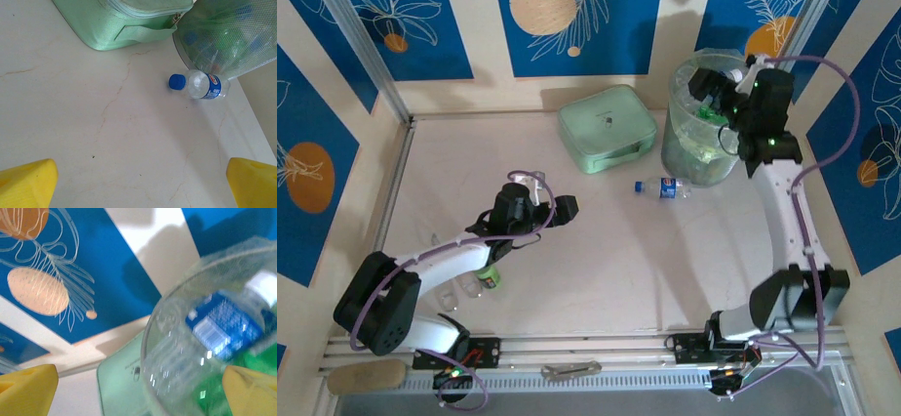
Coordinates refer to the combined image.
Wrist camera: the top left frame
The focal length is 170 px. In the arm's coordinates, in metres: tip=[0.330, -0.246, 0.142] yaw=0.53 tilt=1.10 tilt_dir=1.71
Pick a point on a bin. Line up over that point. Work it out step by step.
Bin: at (229, 41)
Going straight down, the gripper lands at: (73, 184)
Gap right in the image ≈ 0.228 m
Gap up in the image ≈ 0.262 m
Image right, in the arm's axes = (cos(yaw), sin(yaw)) = (cos(0.53), sin(0.53)) = (0.863, 0.506)
Image up, in the arm's axes = (-sin(yaw), cos(yaw)) = (-0.506, 0.863)
Move = gap right × image right + gap up × image up = 0.228 × (0.863, 0.506) + 0.262 × (-0.506, 0.863) = (0.064, 0.341) m
New position = tip + move = (0.330, -0.246) + (0.064, 0.341) = (0.394, 0.095) m
Length of the move = √(0.064² + 0.341²) = 0.347 m
Already lined up (within 0.02 m)? 0.347 ≥ 0.02, so no
